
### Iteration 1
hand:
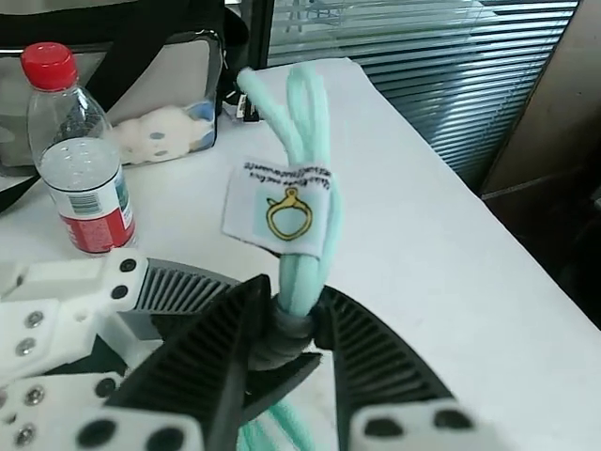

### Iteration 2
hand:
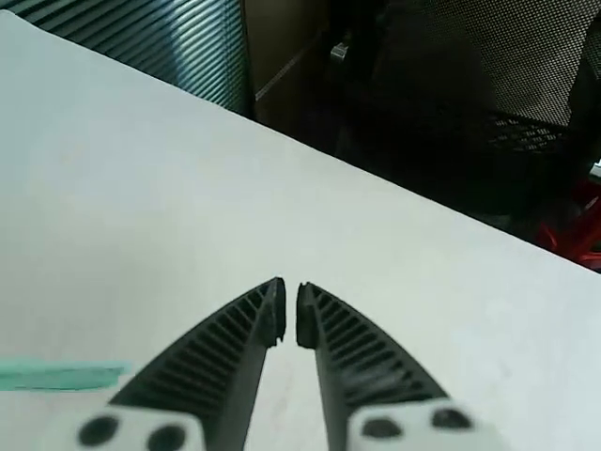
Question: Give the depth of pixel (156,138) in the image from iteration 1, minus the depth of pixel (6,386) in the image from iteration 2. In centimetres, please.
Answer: 16 centimeters.

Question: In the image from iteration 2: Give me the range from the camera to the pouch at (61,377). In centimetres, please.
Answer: 32 centimeters.

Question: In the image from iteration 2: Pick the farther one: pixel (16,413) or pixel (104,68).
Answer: Pixel (104,68).

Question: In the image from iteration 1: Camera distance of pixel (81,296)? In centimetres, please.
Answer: 14 centimeters.

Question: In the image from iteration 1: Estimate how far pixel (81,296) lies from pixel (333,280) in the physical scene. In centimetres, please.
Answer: 34 centimeters.

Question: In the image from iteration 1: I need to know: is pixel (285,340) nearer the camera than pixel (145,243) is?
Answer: Yep.

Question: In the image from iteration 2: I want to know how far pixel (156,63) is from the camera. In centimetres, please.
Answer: 97 centimeters.

